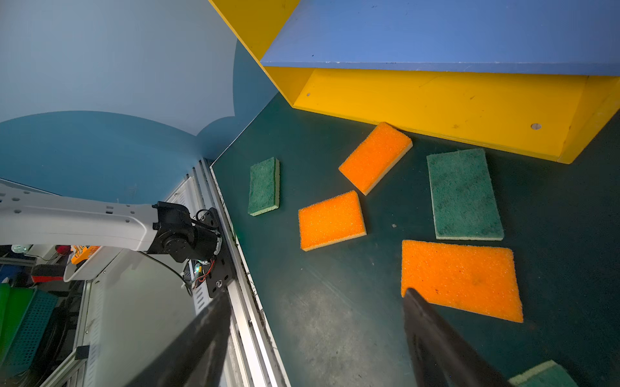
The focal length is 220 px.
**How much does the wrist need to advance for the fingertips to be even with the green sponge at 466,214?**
About 0.164 metres.

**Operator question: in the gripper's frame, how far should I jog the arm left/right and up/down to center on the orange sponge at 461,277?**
Right 0.178 metres, down 0.127 metres.

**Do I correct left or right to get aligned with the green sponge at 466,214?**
Right.

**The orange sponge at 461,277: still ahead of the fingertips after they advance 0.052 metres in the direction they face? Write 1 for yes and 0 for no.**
1

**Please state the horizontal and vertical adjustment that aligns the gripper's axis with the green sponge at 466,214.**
Right 0.200 metres, down 0.078 metres.

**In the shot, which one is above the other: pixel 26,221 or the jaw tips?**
Pixel 26,221.

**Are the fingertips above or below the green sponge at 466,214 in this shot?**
Below.

